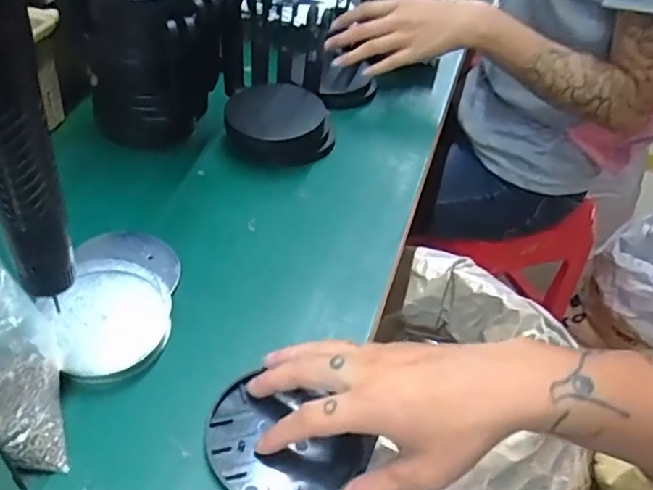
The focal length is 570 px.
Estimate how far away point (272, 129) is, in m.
0.574
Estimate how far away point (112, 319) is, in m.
0.418
